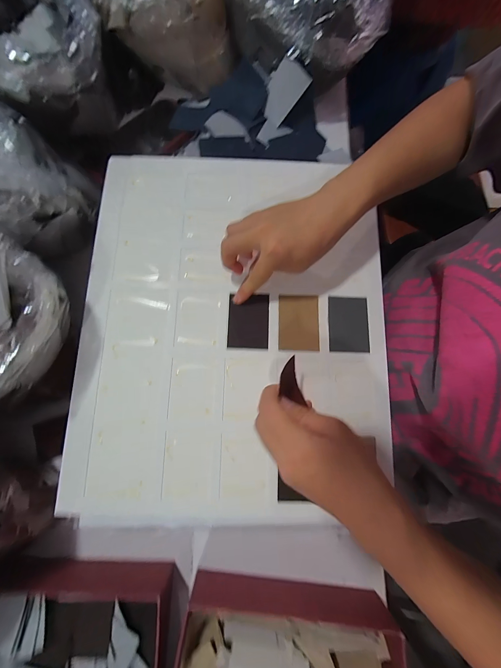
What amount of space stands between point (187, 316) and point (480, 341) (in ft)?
0.914

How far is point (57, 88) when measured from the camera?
31.4 cm

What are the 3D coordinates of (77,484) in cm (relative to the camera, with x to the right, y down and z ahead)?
(-17.9, 15.5, 28.1)

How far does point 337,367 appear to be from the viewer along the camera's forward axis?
1.032 feet

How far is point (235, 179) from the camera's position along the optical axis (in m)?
0.353

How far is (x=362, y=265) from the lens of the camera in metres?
0.338

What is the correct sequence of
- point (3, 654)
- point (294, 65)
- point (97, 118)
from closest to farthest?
1. point (3, 654)
2. point (294, 65)
3. point (97, 118)

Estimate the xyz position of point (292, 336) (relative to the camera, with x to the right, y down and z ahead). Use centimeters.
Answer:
(5.0, 0.3, 32.0)

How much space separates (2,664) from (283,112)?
681 millimetres

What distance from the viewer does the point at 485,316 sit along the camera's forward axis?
8.43 inches

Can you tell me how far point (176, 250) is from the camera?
1.093 ft

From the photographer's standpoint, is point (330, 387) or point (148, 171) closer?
point (330, 387)

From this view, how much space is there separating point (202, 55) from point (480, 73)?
0.344 m

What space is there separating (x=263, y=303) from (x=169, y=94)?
0.379 meters

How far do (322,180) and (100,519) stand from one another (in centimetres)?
46.7

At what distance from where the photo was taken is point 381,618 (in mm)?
273

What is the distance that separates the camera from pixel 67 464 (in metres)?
0.290

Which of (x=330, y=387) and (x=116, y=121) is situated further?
(x=116, y=121)

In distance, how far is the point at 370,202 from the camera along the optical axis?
0.267 m

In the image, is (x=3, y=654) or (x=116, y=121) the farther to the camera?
(x=116, y=121)

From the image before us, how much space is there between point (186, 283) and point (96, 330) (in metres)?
0.116

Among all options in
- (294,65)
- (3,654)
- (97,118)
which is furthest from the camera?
(97,118)

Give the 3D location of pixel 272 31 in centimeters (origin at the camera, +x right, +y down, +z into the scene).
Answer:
(2.8, -38.8, 34.9)
